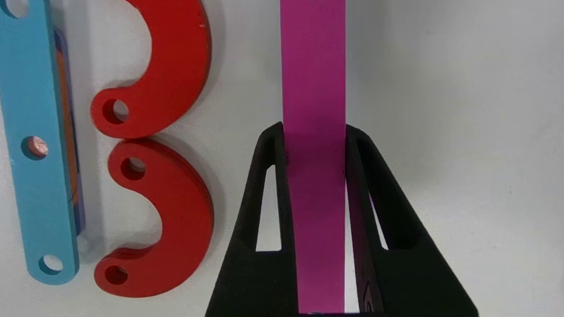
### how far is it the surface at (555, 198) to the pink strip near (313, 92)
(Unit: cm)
12.3

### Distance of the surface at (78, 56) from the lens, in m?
0.137

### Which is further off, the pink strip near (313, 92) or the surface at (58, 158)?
surface at (58, 158)

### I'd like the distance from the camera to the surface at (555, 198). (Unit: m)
0.153

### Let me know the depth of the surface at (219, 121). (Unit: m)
0.144

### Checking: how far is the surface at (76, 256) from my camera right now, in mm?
152

